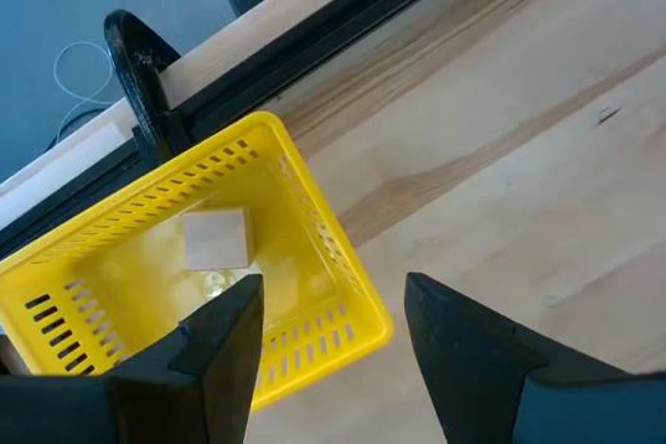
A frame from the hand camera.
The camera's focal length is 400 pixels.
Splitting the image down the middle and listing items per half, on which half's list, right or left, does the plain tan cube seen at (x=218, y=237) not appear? Right.
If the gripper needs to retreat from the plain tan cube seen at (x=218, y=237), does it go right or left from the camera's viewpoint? Right.
